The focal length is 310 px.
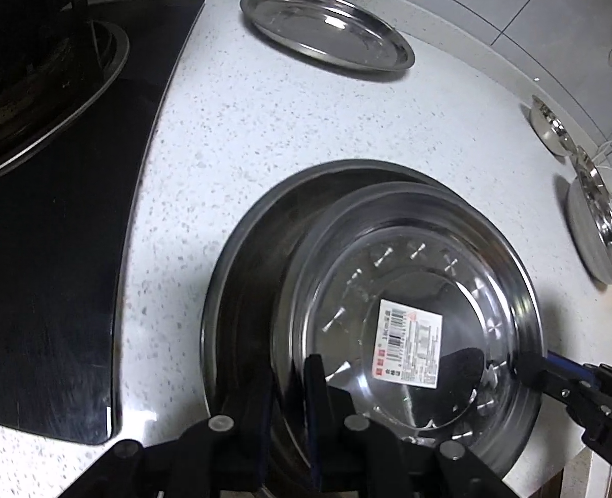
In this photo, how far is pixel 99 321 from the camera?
0.359ft

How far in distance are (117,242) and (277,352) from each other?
90 mm

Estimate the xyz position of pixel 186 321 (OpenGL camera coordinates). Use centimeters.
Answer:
(-5.3, -3.1, -12.7)

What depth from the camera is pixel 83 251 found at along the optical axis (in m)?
0.119

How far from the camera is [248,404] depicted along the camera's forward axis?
82mm

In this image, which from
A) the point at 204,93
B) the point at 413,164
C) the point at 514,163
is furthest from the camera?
the point at 514,163

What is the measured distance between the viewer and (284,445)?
101 millimetres

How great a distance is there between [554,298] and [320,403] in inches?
10.66

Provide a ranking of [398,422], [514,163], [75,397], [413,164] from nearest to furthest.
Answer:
[75,397] → [398,422] → [413,164] → [514,163]

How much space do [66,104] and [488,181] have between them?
1.098 feet

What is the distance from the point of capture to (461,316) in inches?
6.11

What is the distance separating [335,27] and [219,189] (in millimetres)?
264

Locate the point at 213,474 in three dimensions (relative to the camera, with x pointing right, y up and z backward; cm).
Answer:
(-2.2, -5.3, -5.7)

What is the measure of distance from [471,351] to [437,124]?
201mm

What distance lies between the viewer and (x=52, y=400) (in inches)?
3.47

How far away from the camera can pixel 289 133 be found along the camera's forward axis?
18.9 centimetres

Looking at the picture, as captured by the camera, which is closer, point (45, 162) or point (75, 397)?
point (75, 397)

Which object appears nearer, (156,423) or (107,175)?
(156,423)

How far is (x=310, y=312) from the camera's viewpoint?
0.125 metres

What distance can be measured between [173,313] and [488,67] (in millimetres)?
556

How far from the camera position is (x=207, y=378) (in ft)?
0.324

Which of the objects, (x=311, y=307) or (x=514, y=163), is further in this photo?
(x=514, y=163)

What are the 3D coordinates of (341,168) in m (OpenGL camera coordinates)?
(0.019, 0.043, -0.162)
